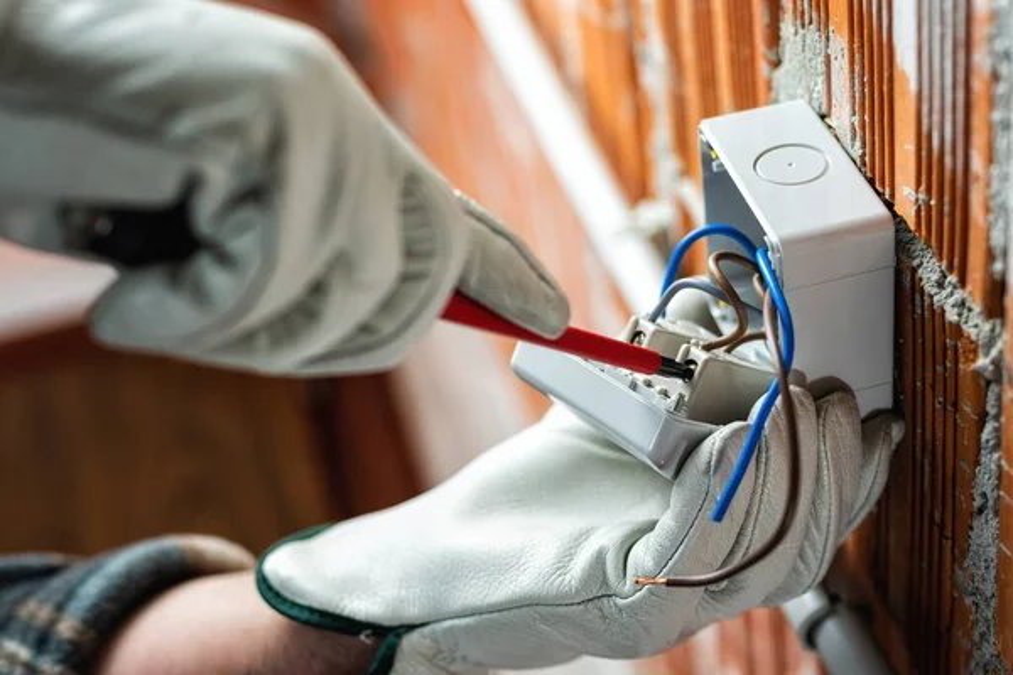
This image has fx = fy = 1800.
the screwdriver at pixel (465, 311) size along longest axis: 184 mm
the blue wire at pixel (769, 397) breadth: 3 mm
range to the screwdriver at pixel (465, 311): 552 mm
